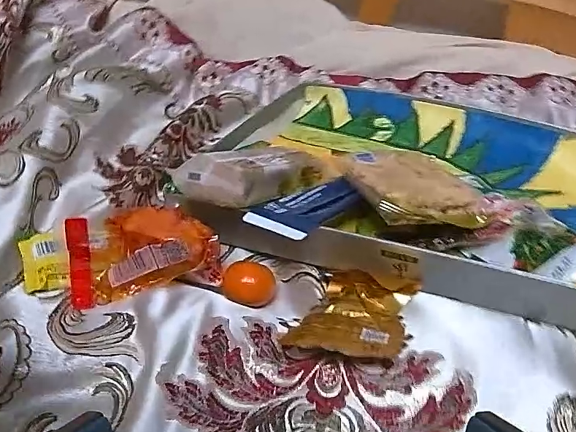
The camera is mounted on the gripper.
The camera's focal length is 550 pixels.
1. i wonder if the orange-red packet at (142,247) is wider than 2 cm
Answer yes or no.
yes
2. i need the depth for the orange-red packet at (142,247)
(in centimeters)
It's about 33.6 cm away.
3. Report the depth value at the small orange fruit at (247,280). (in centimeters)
Estimated at 34.1 cm.
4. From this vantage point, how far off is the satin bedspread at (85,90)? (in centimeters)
About 49.2 cm from the camera.
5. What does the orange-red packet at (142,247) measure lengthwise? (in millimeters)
Somewhere around 98 mm.
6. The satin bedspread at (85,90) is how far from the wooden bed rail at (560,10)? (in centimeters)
That's roughly 56.1 cm.
